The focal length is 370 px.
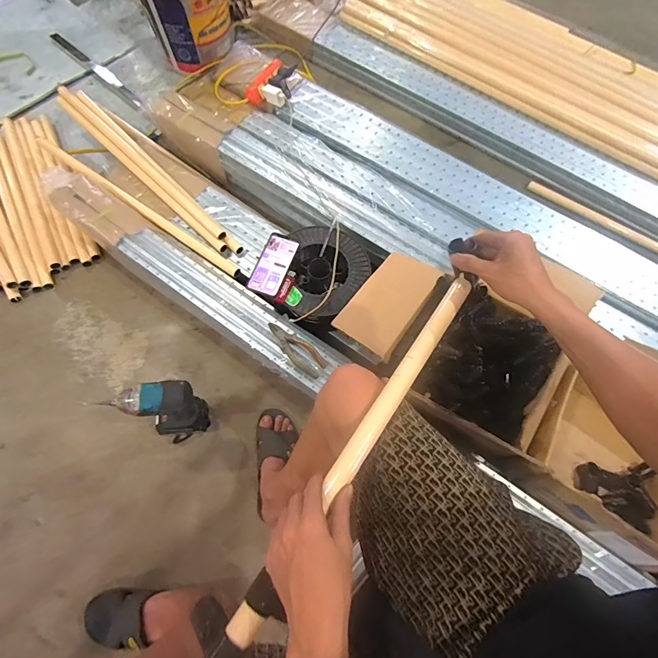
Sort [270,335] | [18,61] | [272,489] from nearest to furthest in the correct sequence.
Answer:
[272,489] → [270,335] → [18,61]

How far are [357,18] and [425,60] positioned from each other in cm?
29.8

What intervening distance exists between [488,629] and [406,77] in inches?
58.09

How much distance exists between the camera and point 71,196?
0.93 meters

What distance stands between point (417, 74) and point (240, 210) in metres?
0.80

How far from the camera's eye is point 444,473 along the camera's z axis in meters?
0.45

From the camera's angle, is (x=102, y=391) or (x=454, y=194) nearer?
(x=102, y=391)

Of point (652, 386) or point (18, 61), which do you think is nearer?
point (652, 386)

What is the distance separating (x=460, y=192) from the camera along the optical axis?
111.5 centimetres

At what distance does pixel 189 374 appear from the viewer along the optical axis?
3.159 ft

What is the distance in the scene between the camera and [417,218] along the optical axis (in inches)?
42.16

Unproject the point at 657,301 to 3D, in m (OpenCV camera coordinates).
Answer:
(0.902, -0.076, 1.003)

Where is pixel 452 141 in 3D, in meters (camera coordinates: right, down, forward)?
(0.438, -0.663, 1.315)

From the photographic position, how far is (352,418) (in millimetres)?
488

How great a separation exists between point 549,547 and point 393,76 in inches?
55.43

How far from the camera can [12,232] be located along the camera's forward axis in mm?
1080

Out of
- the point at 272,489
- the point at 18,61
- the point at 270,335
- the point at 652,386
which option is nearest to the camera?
the point at 652,386

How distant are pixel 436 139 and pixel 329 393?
120.0 cm

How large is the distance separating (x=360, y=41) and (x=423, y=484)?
1.49 meters

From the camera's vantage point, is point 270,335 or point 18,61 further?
point 18,61

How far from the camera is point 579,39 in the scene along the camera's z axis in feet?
4.65

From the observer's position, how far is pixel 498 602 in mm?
391

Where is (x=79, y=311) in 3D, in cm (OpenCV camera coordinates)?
(-67.0, -4.6, 102.7)
